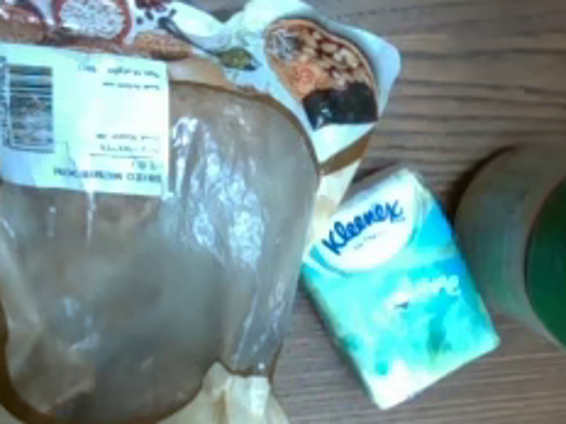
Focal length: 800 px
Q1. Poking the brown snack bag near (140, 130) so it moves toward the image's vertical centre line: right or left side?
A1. left

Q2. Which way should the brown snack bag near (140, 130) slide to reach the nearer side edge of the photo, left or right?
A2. left

